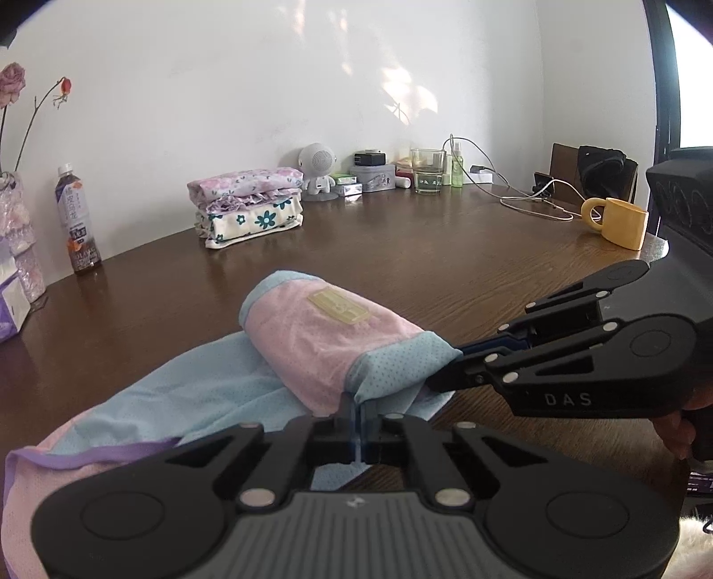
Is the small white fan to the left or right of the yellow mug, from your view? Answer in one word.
Left

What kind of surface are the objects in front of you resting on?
A dark brown wooden table

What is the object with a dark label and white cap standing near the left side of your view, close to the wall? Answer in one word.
Bottle

Compute the norm of the vector from the yellow mug at x=617, y=221 to the brown table at x=446, y=250.
approx. 15.0 in

